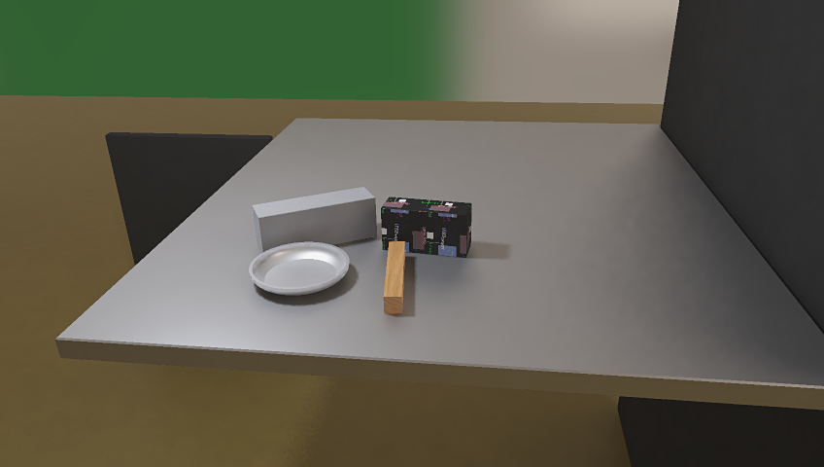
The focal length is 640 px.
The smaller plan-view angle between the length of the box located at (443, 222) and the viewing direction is 76 deg.
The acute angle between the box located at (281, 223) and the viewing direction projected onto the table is 67 deg.
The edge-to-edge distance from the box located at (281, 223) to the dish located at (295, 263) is 9mm.
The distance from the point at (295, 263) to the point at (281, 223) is 61mm.
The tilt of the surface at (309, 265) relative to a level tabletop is 0 deg.
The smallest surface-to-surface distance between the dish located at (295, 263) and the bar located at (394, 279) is 51mm.
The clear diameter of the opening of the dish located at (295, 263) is 124mm.
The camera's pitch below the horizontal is 25 deg.
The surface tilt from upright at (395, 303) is 0 deg.
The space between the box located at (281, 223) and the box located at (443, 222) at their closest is 20mm.
